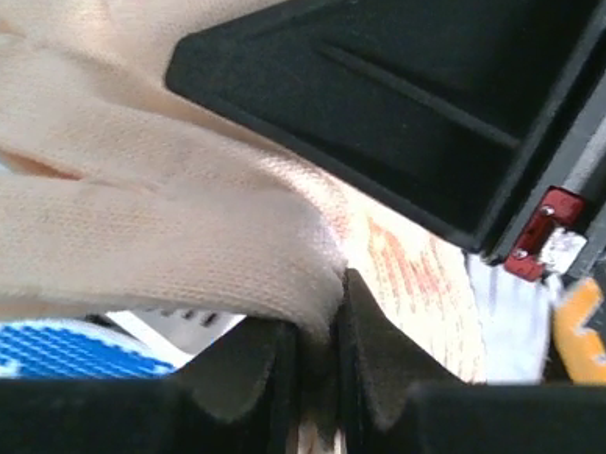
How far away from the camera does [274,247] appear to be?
11.1 centimetres

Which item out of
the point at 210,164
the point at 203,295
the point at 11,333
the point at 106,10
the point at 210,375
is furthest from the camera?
the point at 11,333

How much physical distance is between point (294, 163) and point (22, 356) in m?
0.157

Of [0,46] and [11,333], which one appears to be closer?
[0,46]

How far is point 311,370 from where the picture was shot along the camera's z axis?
4.42 inches

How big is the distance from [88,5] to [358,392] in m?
0.118

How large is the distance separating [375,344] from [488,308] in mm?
387

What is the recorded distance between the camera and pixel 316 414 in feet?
0.389

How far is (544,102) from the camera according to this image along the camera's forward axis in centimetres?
11.5

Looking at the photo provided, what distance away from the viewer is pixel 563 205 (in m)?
0.115

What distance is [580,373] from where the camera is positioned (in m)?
0.487

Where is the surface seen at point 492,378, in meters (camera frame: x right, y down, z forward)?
(0.143, 0.114, 0.459)

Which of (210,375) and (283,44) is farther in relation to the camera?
(283,44)

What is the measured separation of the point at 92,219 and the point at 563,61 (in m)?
0.093

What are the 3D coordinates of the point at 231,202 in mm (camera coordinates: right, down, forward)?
(-14, -5, 118)

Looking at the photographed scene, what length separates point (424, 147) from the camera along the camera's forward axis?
12.8 centimetres

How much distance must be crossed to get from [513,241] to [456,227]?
11mm

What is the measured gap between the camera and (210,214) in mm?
114

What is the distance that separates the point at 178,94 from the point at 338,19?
0.130 ft

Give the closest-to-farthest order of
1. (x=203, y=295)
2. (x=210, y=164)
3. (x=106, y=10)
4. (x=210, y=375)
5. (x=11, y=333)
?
1. (x=210, y=375)
2. (x=203, y=295)
3. (x=210, y=164)
4. (x=106, y=10)
5. (x=11, y=333)

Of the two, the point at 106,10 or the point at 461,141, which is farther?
the point at 106,10

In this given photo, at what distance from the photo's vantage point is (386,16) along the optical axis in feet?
0.407

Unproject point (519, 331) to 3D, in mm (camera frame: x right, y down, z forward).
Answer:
(170, 82, 479)
